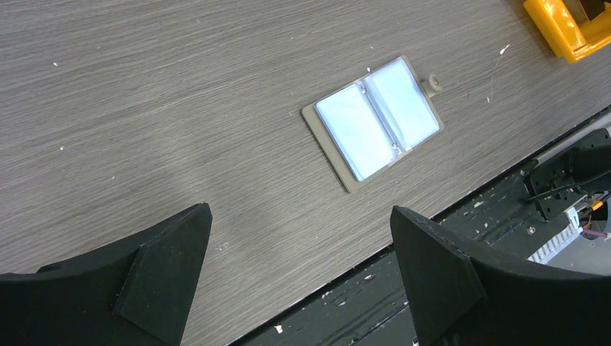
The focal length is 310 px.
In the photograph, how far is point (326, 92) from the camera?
342 millimetres

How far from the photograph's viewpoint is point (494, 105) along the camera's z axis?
424 millimetres

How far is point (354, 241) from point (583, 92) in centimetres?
46.7

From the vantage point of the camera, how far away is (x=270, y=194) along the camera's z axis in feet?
1.012

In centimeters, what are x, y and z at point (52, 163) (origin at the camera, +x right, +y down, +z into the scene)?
(-20.8, -0.9, 25.3)

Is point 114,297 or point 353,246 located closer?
point 114,297

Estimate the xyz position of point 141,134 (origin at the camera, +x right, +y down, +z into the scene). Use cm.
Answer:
(-14.7, -3.5, 27.7)

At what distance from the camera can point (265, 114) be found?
1.038 ft

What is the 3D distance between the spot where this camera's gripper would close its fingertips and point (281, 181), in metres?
0.166

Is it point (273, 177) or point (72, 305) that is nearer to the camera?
point (72, 305)

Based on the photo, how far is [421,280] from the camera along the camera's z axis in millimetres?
111

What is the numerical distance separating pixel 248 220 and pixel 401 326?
0.662 ft

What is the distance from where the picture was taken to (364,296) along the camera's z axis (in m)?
0.328

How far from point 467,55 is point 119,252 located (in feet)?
1.531

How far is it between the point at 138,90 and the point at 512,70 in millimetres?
484

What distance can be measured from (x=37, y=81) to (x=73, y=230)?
5.02 inches

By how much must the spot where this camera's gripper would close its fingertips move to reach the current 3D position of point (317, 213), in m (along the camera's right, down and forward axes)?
(0.016, 0.022, 0.173)

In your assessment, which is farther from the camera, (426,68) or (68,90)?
(426,68)

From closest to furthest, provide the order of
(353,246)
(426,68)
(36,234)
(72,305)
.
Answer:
(72,305)
(36,234)
(353,246)
(426,68)

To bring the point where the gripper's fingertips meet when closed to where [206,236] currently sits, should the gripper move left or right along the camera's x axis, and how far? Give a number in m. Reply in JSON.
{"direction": "left", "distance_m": 0.043}

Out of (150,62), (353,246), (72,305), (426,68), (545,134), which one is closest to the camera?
(72,305)

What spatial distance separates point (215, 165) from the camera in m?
0.294

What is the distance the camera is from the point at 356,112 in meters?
0.340

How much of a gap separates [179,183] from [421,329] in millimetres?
236

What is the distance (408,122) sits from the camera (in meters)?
0.358

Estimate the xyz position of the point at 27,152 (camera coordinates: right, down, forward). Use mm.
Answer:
(-225, -17, 249)

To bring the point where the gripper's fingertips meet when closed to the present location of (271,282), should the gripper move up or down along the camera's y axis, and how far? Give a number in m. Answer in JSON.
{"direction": "down", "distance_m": 0.087}
